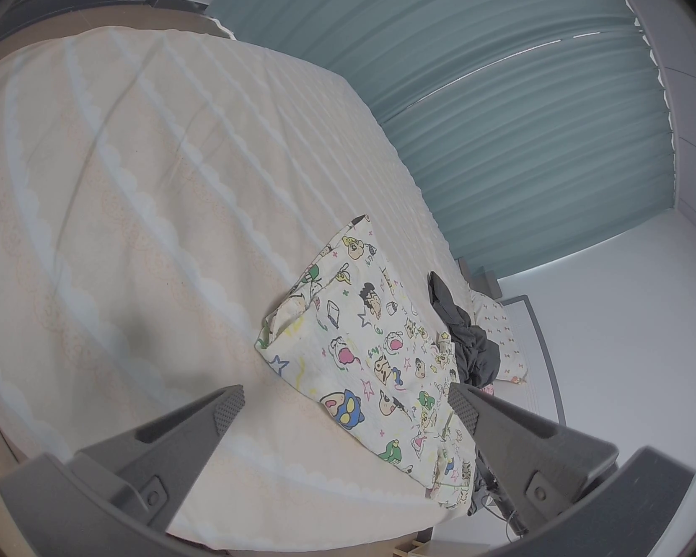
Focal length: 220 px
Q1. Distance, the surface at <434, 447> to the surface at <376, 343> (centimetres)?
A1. approx. 24.4 centimetres

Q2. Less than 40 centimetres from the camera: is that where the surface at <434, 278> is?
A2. no

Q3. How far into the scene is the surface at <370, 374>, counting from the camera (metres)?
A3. approx. 0.253 metres

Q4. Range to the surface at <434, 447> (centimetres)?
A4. approx. 31.0 centimetres

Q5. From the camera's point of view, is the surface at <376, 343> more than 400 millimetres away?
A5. no

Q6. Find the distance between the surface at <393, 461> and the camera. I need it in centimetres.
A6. approx. 23.0 centimetres

